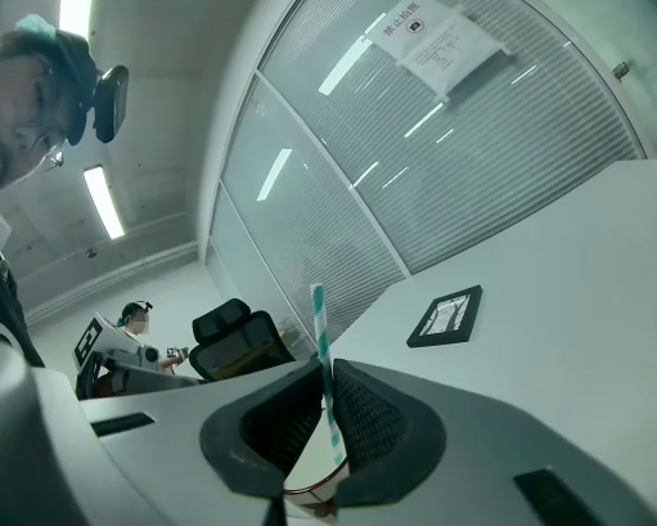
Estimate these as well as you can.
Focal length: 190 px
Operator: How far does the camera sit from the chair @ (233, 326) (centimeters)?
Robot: Roughly 104.9 cm
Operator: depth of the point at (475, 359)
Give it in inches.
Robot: Roughly 7.8 in
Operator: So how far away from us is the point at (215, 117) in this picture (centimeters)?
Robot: Roughly 145.1 cm
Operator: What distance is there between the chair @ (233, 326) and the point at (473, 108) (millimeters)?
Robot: Roughly 1509 mm
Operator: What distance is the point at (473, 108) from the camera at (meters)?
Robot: Roughly 0.474 m
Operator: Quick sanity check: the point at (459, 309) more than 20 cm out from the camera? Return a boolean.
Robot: True
